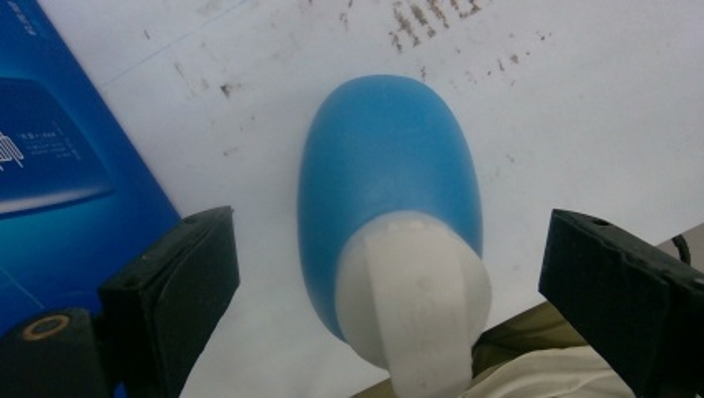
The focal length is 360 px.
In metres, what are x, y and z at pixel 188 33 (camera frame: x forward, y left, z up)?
(0.230, 0.105, 0.107)

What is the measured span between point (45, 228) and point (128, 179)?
2.84 inches

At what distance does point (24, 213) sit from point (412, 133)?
160mm

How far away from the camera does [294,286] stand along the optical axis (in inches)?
10.85

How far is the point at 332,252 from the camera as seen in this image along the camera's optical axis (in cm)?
8.2

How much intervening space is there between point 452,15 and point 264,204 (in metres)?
0.181

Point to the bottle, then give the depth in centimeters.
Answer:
(391,156), 8.6 centimeters

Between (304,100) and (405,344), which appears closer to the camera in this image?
(405,344)

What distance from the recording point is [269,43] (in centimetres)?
23.4

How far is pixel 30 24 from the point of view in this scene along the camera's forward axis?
20.5 cm

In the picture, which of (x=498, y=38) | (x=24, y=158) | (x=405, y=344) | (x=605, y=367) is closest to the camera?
(x=405, y=344)

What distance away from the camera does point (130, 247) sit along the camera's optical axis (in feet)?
0.640

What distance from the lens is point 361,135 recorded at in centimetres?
9.0

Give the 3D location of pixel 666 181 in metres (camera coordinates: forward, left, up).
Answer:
(0.272, -0.239, 0.014)

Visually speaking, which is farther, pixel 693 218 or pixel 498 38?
pixel 693 218

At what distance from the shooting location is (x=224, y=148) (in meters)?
0.248

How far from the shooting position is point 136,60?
232mm

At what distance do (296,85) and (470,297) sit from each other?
0.675 feet
